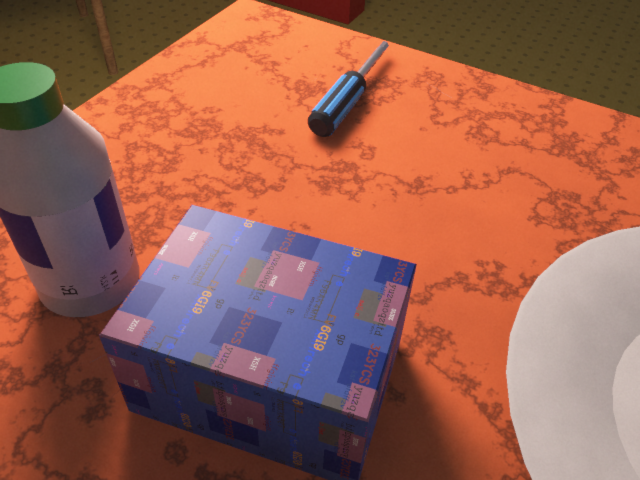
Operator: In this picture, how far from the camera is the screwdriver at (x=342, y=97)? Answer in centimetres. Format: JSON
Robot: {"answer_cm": 43.2}
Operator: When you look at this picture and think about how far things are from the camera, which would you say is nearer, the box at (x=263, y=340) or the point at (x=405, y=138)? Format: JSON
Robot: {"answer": "box at (x=263, y=340)"}
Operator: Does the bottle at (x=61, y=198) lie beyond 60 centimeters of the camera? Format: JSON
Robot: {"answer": false}
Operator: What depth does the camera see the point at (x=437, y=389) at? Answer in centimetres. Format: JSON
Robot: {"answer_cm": 29.9}
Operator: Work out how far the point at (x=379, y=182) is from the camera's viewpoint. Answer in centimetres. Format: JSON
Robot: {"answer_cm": 40.2}
